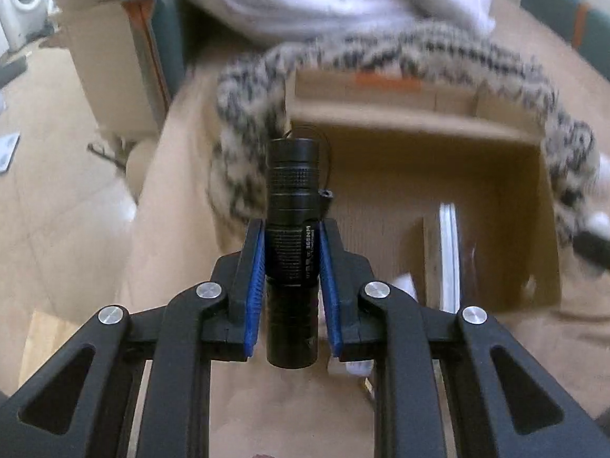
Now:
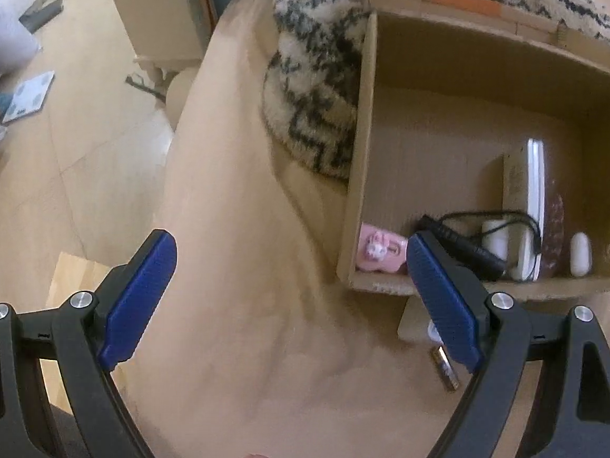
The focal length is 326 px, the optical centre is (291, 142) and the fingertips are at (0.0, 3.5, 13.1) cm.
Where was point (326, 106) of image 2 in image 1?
[258, 191]
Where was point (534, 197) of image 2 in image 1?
[448, 254]
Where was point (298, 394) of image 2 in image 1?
[248, 420]
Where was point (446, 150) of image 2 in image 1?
[367, 220]
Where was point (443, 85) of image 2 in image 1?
[360, 166]
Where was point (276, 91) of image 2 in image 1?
[219, 178]
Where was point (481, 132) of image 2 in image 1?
[400, 201]
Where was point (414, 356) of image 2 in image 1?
[344, 388]
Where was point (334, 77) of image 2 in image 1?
[265, 165]
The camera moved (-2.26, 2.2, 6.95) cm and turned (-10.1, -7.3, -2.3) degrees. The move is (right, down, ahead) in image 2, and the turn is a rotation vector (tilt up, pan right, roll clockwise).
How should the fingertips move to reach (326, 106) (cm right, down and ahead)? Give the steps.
Same point in image 1: (258, 191)
Lens distortion: small
Without the rotation = (258, 191) rotated by (10.1, 7.3, 2.3) degrees = (299, 132)
Shift in x = 299 - 326 = -27 px
Pixels from centre = 299 - 291 = 8 px
Depth = (focal length · move right - pixels from centre · move ahead) / shift = (326 · (-2.26) - 8 · 6.95) / (-27) = (-736.76 - 55.6) / (-27) = -792.36 / (-27) = 29.3 cm
Right of the camera ≈ 3.3 cm
Down from the camera ≈ -3.3 cm
From the fingertips = (right, down, depth) - fingertips = (3.3, -3.3, 29.3) - (0.0, 3.5, 13.1) = (3.3, -6.8, 16.2) cm
Would the fingertips close on that exact spot? no
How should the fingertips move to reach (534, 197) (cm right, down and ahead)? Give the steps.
Same point in image 1: (448, 254)
Lens distortion: too large to triangulate
Estimated depth ≈ 21.7 cm
Right of the camera ≈ 20.7 cm
Down from the camera ≈ 4.7 cm
From the fingertips = (right, down, depth) - fingertips = (20.7, 4.7, 21.7) - (0.0, 3.5, 13.1) = (20.7, 1.2, 8.6) cm
Would the fingertips close on that exact spot? no
